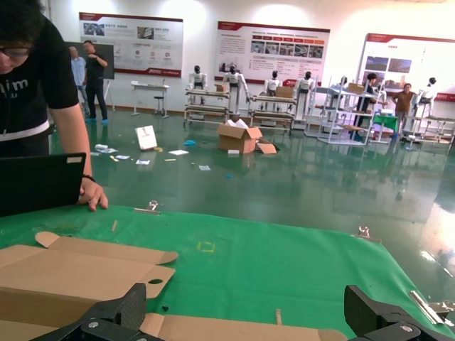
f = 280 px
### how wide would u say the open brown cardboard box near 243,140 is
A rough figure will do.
326 mm

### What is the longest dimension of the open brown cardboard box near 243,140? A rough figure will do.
563 mm

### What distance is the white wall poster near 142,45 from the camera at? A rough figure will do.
5194 mm

